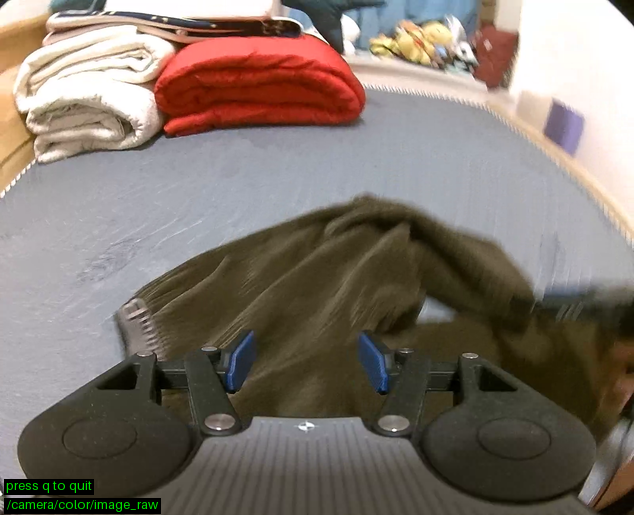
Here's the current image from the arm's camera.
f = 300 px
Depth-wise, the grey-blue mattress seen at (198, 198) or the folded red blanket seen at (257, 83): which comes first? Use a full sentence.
The nearer to the camera, of the grey-blue mattress seen at (198, 198) and the folded red blanket seen at (257, 83), is the grey-blue mattress.

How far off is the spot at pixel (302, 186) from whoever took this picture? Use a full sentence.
The estimated depth of the spot at pixel (302, 186) from the camera is 0.571 m.

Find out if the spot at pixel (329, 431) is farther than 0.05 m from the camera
yes

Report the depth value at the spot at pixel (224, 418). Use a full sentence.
The estimated depth of the spot at pixel (224, 418) from the camera is 0.062 m.

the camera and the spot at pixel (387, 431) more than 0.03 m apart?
yes

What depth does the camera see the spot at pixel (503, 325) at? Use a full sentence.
Along the camera's viewing axis, the spot at pixel (503, 325) is 0.313 m out.

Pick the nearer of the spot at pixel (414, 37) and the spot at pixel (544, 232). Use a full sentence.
Of the spot at pixel (414, 37) and the spot at pixel (544, 232), nearest the camera position is the spot at pixel (544, 232).

